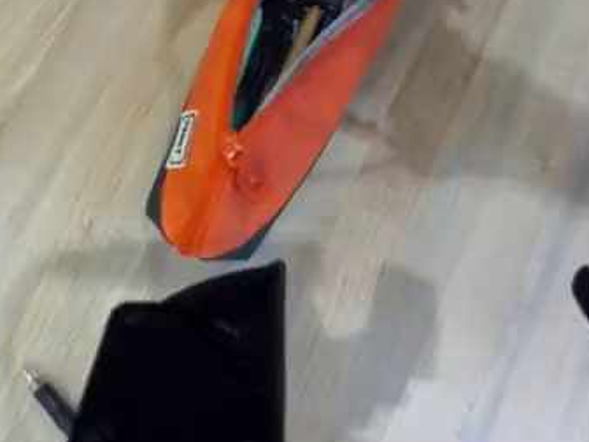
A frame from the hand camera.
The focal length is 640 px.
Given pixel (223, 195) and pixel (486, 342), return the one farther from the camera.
pixel (486, 342)
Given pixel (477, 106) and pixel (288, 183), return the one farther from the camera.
pixel (477, 106)
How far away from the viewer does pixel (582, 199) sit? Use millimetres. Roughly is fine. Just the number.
468
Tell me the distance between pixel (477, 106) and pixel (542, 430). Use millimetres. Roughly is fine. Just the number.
233
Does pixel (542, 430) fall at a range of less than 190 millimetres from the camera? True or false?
False
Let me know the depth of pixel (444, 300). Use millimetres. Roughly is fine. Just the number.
444
